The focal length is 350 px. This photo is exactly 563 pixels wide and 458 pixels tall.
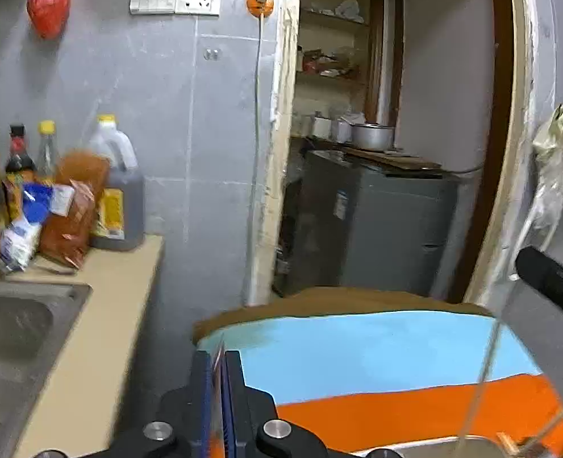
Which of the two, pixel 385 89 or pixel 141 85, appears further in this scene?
pixel 385 89

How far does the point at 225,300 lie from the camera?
2.609 feet

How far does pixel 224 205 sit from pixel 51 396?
51.3 cm

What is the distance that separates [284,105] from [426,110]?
116.1 cm

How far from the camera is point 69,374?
301 millimetres

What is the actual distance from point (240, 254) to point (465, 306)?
0.485 m

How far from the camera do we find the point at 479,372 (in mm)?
408

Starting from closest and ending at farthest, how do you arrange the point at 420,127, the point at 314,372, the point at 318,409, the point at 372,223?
the point at 318,409 < the point at 314,372 < the point at 372,223 < the point at 420,127

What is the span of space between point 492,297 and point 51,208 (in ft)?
3.971

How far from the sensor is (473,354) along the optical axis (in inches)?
17.51

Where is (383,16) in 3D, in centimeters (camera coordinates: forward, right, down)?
(174.4, 66.1, -125.9)

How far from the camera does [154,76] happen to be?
600 mm

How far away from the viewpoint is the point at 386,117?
1.906 meters

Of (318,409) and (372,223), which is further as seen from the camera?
(372,223)

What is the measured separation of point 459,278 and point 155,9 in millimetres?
1133

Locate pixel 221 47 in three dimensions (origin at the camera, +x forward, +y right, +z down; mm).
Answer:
(609, -100, -355)

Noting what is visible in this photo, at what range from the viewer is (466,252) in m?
1.049

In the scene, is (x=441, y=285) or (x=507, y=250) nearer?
(x=507, y=250)

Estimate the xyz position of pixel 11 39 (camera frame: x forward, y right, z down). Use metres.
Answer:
(0.488, -0.526, -0.427)

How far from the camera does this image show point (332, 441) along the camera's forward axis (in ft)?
0.919

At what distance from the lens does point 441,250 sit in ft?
4.479

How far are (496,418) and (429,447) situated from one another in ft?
0.887

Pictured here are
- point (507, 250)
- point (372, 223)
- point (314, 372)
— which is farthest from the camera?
point (372, 223)
